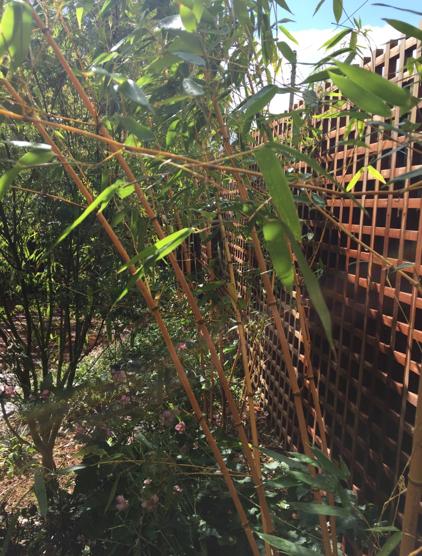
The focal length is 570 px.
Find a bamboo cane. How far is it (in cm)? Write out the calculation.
Pixel: (175, 268)
Edge pixels: (27, 0), (273, 529)
Size in the image = sqrt((273 - 27)^2 + (529 - 0)^2) = 583 px
Actual size ≈ 170.0 cm
Depth = focal length * actual size / size in the image = 570 * 170.0 / 583 = 166.2 cm
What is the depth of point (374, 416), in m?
2.216
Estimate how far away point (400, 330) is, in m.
1.981
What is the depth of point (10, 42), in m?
1.061
